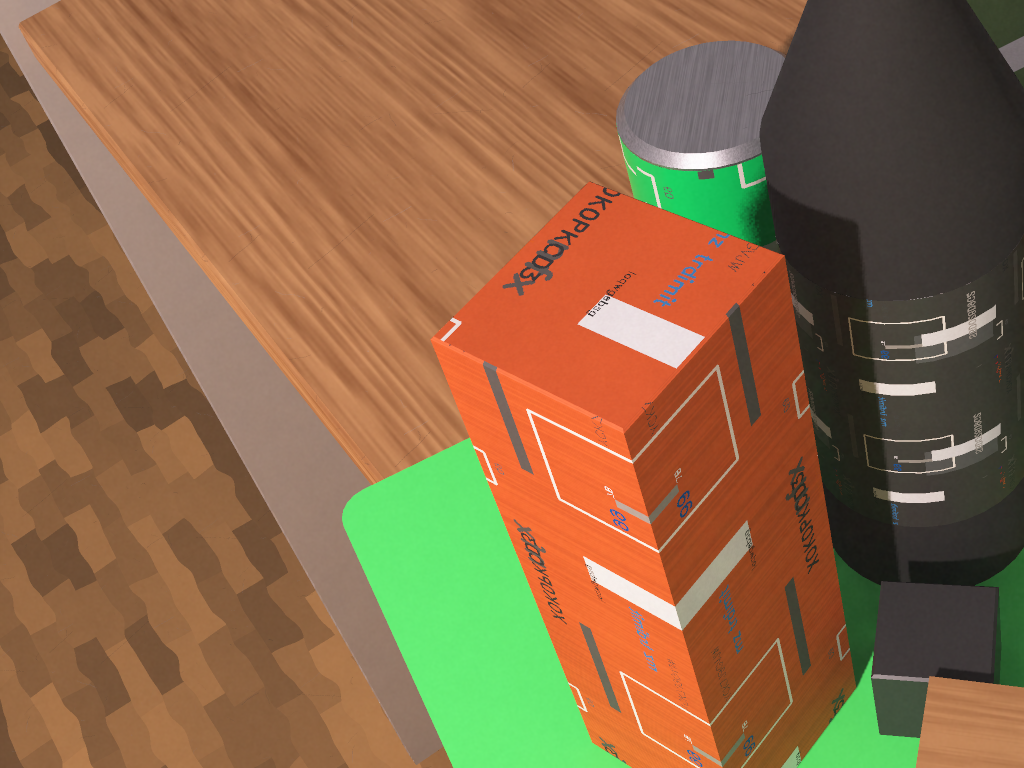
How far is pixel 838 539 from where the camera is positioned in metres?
0.596

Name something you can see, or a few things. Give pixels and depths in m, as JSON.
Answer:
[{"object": "block", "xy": [930, 646], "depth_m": 0.529}]

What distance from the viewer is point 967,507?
55.0 centimetres

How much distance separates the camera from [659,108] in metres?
0.626

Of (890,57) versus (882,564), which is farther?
(882,564)

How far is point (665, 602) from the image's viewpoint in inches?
17.55

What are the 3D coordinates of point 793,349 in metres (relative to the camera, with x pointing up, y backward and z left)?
(0.009, -0.440, -0.075)

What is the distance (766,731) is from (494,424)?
155 mm

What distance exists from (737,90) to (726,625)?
0.236 metres

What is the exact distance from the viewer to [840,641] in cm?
54.1

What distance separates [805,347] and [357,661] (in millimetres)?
1056

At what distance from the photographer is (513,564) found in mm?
639

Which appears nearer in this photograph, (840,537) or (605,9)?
(840,537)

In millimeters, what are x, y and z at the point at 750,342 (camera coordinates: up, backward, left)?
(11, -421, -61)

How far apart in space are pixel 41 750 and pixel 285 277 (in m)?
1.155

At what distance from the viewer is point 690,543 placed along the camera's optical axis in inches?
17.20

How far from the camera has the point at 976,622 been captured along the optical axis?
0.531 m

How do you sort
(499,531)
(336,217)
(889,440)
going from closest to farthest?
(889,440)
(499,531)
(336,217)
